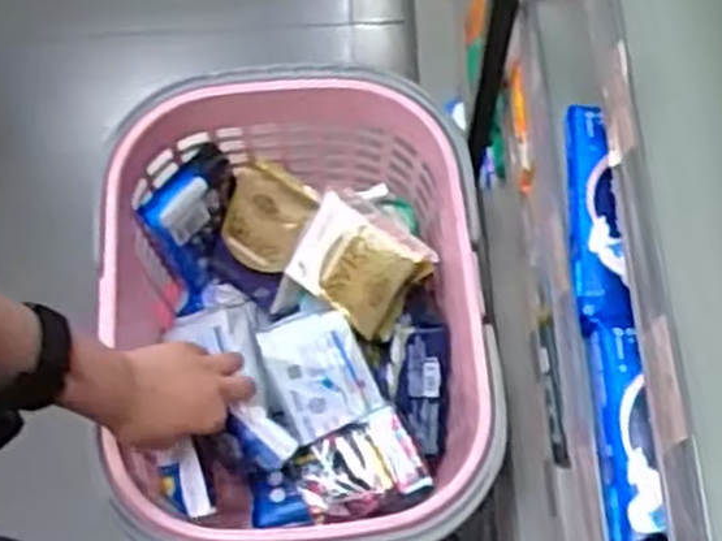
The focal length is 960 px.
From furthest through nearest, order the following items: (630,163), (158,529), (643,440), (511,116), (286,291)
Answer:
(286,291) > (511,116) > (158,529) > (643,440) > (630,163)

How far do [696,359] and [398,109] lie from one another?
1.100ft

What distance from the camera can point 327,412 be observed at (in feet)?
2.782

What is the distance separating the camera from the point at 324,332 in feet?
2.788

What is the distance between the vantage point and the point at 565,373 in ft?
2.231

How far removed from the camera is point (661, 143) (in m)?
0.706

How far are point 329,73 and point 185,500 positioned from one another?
37.2 centimetres

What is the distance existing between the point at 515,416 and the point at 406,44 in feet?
3.236

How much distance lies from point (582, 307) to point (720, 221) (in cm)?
21.6

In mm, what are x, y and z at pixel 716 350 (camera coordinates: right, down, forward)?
(305, 69, 827)

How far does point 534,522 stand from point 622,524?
29.2 centimetres

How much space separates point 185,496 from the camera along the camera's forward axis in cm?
77.6

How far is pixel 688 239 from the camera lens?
2.500ft

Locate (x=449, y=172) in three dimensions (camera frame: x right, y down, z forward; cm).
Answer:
(7.7, -8.6, 84.5)

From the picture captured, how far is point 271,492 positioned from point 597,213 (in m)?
0.425

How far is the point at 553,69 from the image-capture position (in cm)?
70.9

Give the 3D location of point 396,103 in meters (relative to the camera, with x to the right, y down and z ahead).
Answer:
(0.030, -0.142, 0.821)

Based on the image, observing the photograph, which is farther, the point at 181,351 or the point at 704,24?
the point at 181,351

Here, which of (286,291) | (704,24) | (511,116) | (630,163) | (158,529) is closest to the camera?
(630,163)

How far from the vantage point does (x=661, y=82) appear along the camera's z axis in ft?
2.181

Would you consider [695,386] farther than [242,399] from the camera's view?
Yes

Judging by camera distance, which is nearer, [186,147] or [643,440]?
[643,440]

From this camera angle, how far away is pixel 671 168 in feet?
2.359
